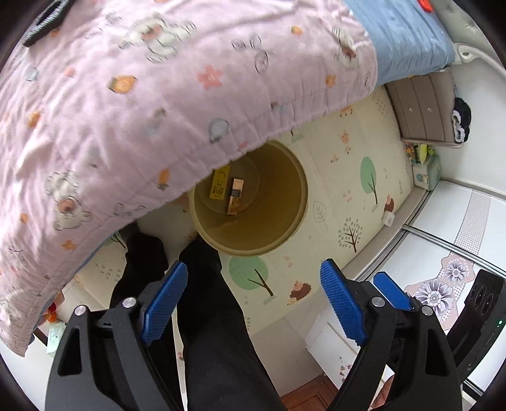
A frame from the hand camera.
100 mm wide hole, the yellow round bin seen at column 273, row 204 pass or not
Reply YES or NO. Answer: NO
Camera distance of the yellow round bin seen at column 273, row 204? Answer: 605 mm
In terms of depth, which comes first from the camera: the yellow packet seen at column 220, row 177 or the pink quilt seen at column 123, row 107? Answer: The pink quilt
